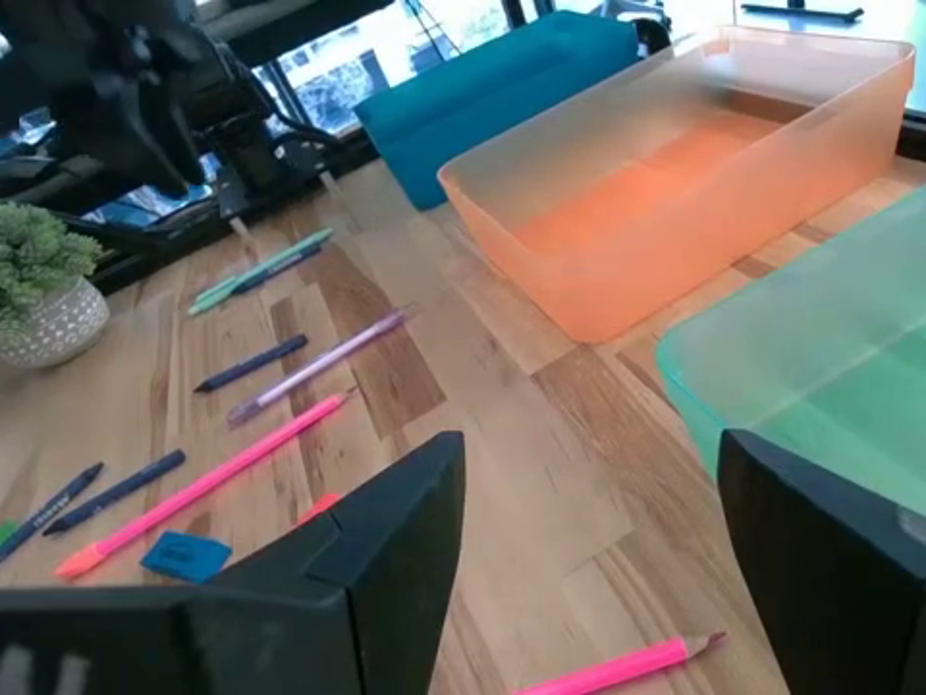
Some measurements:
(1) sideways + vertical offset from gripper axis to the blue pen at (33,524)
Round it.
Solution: 33 cm left, then 18 cm down.
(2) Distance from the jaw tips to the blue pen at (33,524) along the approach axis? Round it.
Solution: About 23 cm.
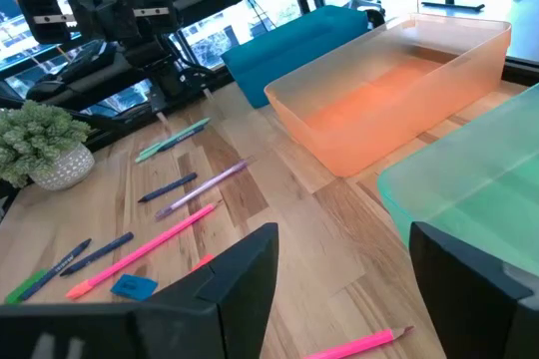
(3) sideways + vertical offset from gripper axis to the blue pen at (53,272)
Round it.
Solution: 33 cm left, then 18 cm down.
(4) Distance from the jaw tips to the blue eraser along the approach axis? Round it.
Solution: About 17 cm.
